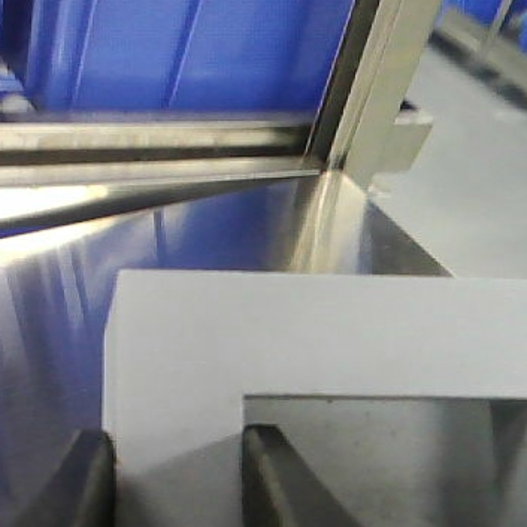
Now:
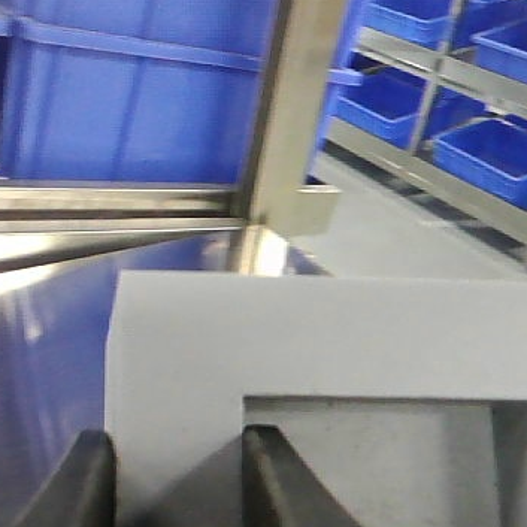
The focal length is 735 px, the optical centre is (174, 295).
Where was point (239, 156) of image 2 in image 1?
[320, 75]
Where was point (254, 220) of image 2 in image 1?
[330, 164]
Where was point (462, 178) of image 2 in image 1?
out of view
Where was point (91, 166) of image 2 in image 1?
[138, 88]
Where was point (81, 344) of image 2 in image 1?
hidden
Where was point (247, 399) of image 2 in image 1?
moved
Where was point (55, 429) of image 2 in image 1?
hidden
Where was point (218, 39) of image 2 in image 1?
out of view
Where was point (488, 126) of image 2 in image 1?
out of view
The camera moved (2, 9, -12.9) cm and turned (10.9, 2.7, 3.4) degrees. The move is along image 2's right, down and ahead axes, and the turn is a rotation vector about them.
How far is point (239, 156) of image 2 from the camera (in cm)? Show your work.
Match in image 1: (320, 75)
Lens distortion: small
With the camera's turn undone = (320, 75) rotated by (-10.9, -2.7, -3.4) degrees = (271, 215)
Parallax in y = 215 - 156 = 59 px
Pixels from centre = 215 - 295 = -80 px
Depth = (focal length × move down - pixels from centre × move ahead) / parallax = (735 × 9 - (-80) × (-12.9)) / 59 = (6615 - 1032) / 59 = 5583 / 59 = 94.6 cm
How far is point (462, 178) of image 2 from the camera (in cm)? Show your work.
Match in image 1: out of view, so can't triangulate
Depth by eye ≈ 283.8 cm
